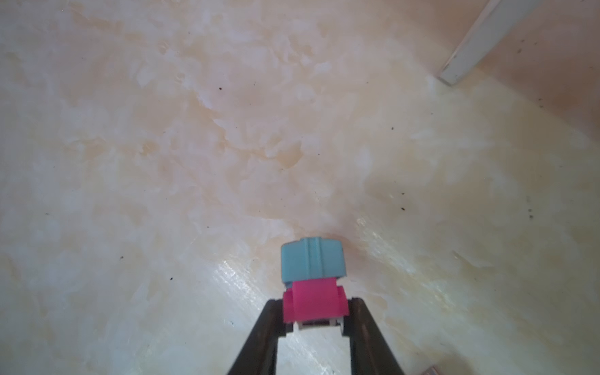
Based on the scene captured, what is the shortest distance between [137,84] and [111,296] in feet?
0.51

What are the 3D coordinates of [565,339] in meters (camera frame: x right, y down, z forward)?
(0.161, 0.087, 0.132)

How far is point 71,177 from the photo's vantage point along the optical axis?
0.20 meters

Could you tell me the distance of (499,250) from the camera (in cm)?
14.0

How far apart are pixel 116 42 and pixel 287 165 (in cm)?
17.6

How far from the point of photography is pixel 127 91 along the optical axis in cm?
19.2

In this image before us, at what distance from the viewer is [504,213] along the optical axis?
0.14 m

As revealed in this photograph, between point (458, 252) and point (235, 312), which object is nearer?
point (458, 252)

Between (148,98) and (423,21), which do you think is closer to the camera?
(423,21)

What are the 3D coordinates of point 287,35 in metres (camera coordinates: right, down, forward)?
(-0.009, -0.108, 0.171)

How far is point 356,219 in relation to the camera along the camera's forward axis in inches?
6.16

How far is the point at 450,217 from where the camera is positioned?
14.6cm

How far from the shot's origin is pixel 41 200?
0.20 metres

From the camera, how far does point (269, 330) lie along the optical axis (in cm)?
7.7

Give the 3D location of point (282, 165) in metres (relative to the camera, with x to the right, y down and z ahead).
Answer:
(-0.012, -0.015, 0.167)

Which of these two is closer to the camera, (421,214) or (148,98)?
(421,214)

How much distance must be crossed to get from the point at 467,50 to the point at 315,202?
0.12 metres

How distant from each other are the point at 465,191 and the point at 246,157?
6.02 inches

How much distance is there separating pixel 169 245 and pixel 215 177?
0.195 feet

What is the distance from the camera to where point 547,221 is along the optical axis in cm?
13.6

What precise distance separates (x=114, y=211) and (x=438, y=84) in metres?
0.26
